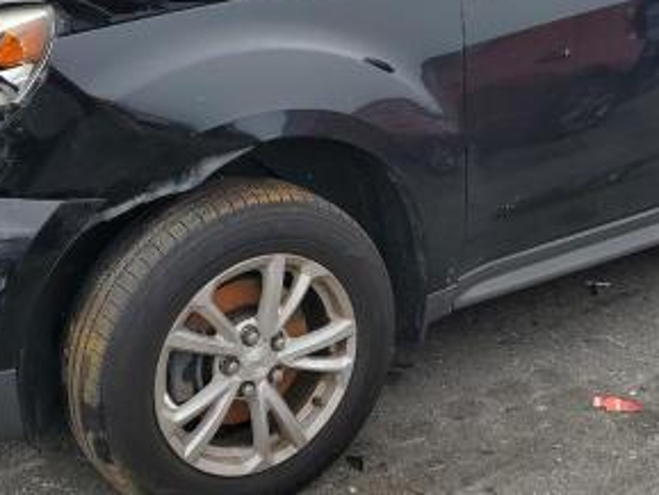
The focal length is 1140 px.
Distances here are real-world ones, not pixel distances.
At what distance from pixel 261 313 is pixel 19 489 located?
2.52ft

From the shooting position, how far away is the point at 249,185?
262cm

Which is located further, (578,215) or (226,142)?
(578,215)

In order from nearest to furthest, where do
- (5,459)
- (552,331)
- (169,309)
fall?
(169,309), (5,459), (552,331)

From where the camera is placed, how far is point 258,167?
9.06 ft

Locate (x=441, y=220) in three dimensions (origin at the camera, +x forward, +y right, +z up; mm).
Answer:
(2917, 286, 71)

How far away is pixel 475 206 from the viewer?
2981 millimetres

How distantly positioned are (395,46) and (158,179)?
69 cm

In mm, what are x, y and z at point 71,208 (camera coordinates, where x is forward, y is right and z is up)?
(2343, -526, 80)

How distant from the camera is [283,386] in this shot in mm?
2795

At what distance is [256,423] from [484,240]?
2.68ft

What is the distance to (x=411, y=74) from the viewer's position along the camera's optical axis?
108 inches

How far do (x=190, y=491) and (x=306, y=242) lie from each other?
61cm

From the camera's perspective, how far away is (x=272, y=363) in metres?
2.67

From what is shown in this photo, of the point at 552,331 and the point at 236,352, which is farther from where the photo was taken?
the point at 552,331

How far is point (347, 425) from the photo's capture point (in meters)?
2.84

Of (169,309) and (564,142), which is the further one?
(564,142)

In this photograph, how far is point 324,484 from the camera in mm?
2878

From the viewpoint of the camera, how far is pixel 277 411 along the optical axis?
8.84 ft

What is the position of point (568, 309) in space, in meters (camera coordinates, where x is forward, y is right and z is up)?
(3.92, 0.82, -0.21)

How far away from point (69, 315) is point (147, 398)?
0.83 feet

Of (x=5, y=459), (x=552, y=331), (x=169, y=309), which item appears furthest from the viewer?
(x=552, y=331)

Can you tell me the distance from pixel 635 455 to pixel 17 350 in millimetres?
1610
